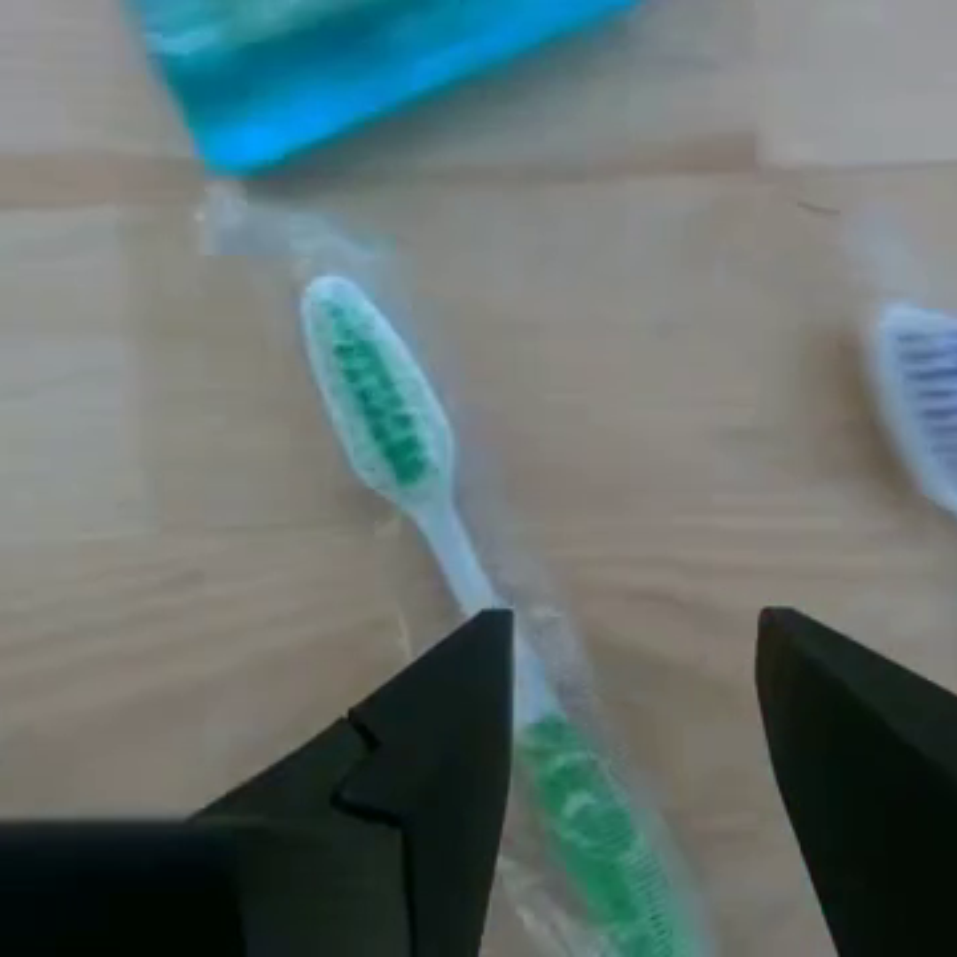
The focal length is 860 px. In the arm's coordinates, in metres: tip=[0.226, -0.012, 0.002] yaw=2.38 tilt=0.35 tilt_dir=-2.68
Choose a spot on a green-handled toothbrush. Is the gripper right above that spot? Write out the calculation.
Green-handled toothbrush: pixel (466, 575)
Spot straight below the gripper: (608, 615)
Gap right in the image ≈ -0.020 m
Gap up in the image ≈ 0.005 m
Image right, in the arm's axes = (cos(yaw), sin(yaw)) = (cos(2.38), sin(2.38)) = (-0.724, 0.690)
Image up, in the arm's axes = (-sin(yaw), cos(yaw)) = (-0.690, -0.724)
Move = gap right × image right + gap up × image up = -0.020 × (-0.724, 0.690) + 0.005 × (-0.690, -0.724) = (0.011, -0.017) m
Target = tip + move = (0.226, -0.012) + (0.011, -0.017) = (0.237, -0.029) m
Distance to move = √(0.011² + (-0.017)²) = 0.02025 m
Lined up (within 0.02 m)? 0.02025 ≥ 0.02, so no
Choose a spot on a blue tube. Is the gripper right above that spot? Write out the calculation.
Blue tube: pixel (360, 54)
Spot straight below the gripper: (608, 615)
Gap right in the image ≈ -0.035 m
Gap up in the image ≈ 0.077 m
Image right, in the arm's axes = (cos(yaw), sin(yaw)) = (cos(2.38), sin(2.38)) = (-0.724, 0.690)
Image up, in the arm's axes = (-sin(yaw), cos(yaw)) = (-0.690, -0.724)
Move = gap right × image right + gap up × image up = -0.035 × (-0.724, 0.690) + 0.077 × (-0.690, -0.724) = (-0.028, -0.080) m
Target = tip + move = (0.226, -0.012) + (-0.028, -0.080) = (0.198, -0.092) m
Distance to move = √((-0.028)² + (-0.080)²) = 0.085 m
Lined up (within 0.02 m)? 0.085 ≥ 0.02, so no
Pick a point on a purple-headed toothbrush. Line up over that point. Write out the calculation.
Purple-headed toothbrush: pixel (955, 405)
Spot straight below the gripper: (608, 615)
Gap right in the image ≈ 0.053 m
Gap up in the image ≈ 0.030 m
Image right, in the arm's axes = (cos(yaw), sin(yaw)) = (cos(2.38), sin(2.38)) = (-0.724, 0.690)
Image up, in the arm's axes = (-sin(yaw), cos(yaw)) = (-0.690, -0.724)
Move = gap right × image right + gap up × image up = 0.053 × (-0.724, 0.690) + 0.030 × (-0.690, -0.724) = (-0.059, 0.015) m
Target = tip + move = (0.226, -0.012) + (-0.059, 0.015) = (0.167, 0.003) m
Distance to move = √((-0.059)² + 0.015²) = 0.061 m
Lined up already (within 0.02 m)? 0.061 ≥ 0.02, so no
